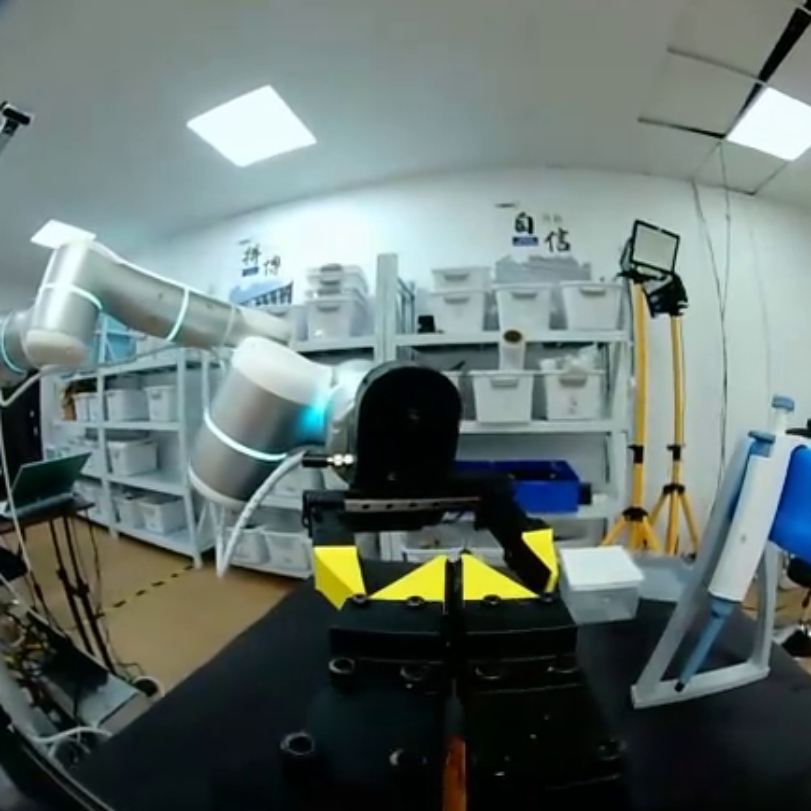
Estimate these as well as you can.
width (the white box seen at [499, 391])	0.25 metres
